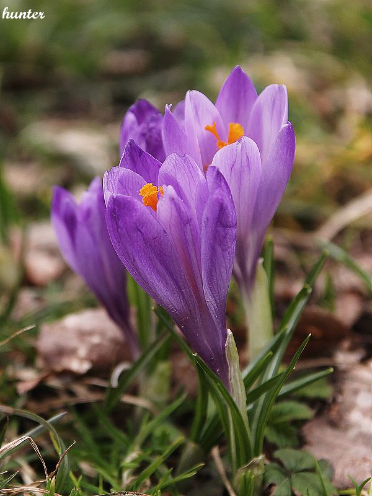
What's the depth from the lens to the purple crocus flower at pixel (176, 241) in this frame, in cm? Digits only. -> 18.7
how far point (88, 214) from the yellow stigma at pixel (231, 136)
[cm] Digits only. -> 4.6
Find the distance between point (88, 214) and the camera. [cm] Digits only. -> 22.4
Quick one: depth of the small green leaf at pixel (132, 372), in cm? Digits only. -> 22.9
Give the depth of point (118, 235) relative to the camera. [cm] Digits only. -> 18.2
